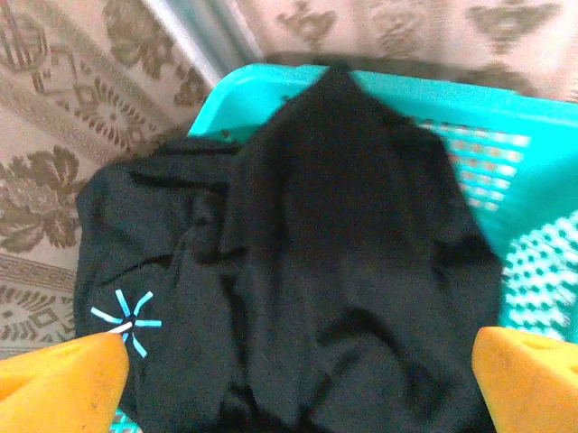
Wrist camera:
Identify the one closer to the camera: the spot at pixel (307, 381) or the spot at pixel (512, 376).

the spot at pixel (512, 376)

What depth does the camera see the spot at pixel (420, 351) at?

16.7 centimeters

Compared with the spot at pixel (304, 226), is the spot at pixel (14, 345) farther from the camera?

yes

From this vantage point, how far off is the spot at pixel (274, 385)?

17.0 centimeters

In this picture, how far from the camera is the spot at pixel (252, 269)?

17.7 centimeters

How much distance lies between the spot at pixel (307, 381) and the spot at pixel (274, 385), point to point?

1.7 centimeters

